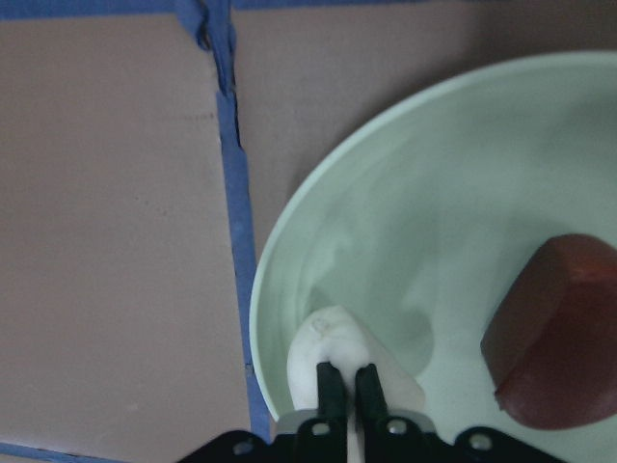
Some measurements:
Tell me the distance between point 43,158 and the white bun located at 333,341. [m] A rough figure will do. 0.16
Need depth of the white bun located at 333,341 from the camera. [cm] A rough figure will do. 17
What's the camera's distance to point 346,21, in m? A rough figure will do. 0.16
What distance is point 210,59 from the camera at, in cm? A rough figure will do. 18
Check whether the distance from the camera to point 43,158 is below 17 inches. Yes
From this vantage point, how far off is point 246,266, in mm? 210
